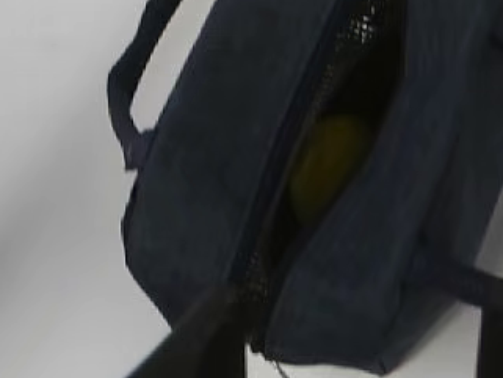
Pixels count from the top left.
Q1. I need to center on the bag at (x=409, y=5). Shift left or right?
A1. right

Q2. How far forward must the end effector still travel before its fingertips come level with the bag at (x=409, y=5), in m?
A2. roughly 0.215 metres

